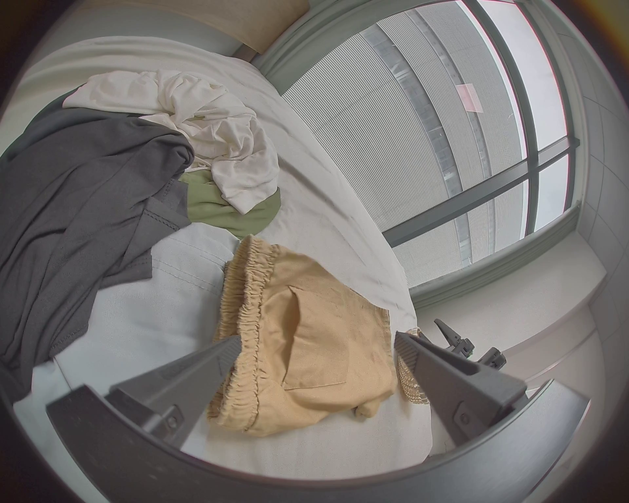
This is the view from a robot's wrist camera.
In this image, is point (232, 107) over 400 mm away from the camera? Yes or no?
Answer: no
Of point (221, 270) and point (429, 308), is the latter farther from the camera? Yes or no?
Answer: yes
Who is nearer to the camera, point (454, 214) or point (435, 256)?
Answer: point (454, 214)
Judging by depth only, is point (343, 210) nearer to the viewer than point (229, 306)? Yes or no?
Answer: no
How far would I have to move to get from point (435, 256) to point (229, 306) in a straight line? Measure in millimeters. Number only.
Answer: 1768
